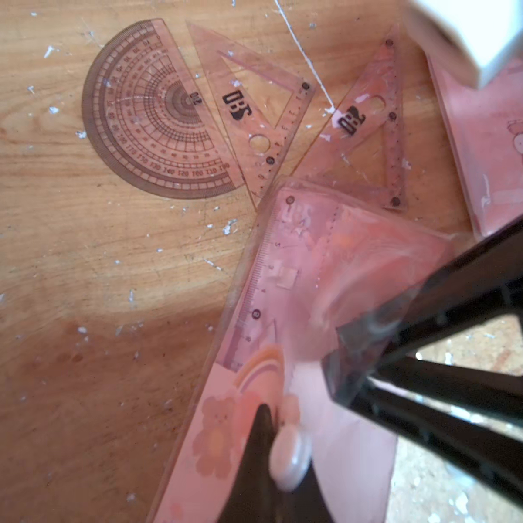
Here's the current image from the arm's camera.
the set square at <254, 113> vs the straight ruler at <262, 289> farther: The set square.
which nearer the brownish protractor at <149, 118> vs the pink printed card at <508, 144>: The brownish protractor.
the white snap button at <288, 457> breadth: 0.4 inches.
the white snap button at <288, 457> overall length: 0.7 inches.
